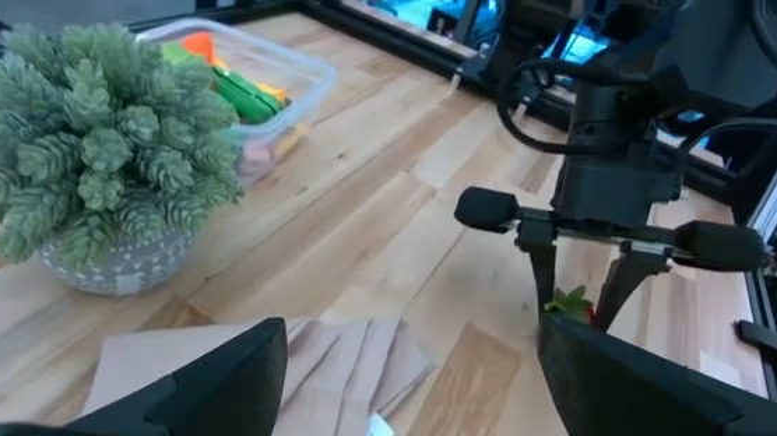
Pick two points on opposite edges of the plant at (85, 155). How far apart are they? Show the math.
Physical span ≈ 12.0 cm
Edge pixels: (83, 28), (87, 265)
Span in pixels = √((87 − 83)² + (265 − 28)²) = 237 px
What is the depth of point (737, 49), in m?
0.226
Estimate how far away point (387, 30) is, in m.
0.755
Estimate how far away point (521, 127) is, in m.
0.630
